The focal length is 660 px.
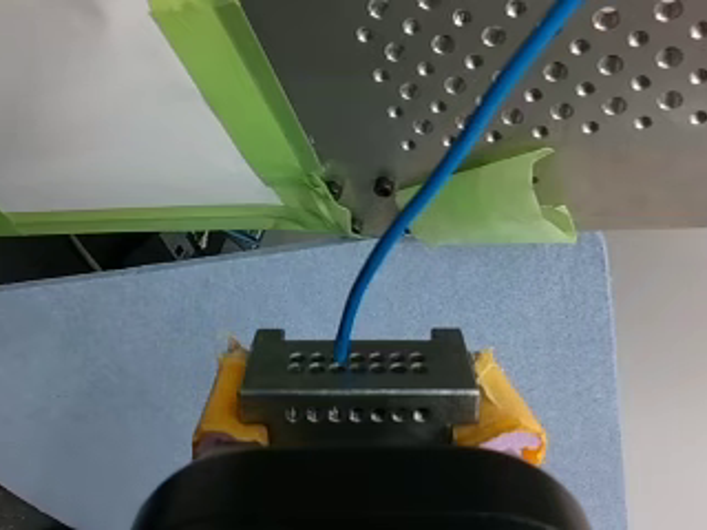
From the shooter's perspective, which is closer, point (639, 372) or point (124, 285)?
point (124, 285)

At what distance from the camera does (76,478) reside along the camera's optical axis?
68.7 cm

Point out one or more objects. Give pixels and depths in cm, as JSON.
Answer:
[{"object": "blue-grey sheet", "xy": [96, 365], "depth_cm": 51.5}, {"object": "green tape", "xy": [491, 204], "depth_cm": 31.7}]

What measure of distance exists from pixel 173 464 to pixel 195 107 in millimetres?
399

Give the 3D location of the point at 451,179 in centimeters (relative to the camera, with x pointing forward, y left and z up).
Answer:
(32.7, -4.8, 4.2)

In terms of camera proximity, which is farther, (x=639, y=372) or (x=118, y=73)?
(x=639, y=372)

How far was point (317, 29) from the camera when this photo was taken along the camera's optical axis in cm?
27.7

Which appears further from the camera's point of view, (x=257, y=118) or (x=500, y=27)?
(x=257, y=118)

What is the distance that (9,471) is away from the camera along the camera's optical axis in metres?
0.701

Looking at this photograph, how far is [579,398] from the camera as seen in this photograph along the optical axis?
45.7cm

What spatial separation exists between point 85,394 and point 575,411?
38.8cm

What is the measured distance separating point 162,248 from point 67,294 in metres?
0.465

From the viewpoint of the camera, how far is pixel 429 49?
27.0 centimetres

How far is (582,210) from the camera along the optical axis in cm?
32.4

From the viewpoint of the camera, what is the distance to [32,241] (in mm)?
765

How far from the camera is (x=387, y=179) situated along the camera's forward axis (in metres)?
0.341

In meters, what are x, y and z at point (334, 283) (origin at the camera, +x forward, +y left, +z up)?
(0.415, 0.012, -0.012)

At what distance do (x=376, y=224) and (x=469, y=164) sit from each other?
0.073m
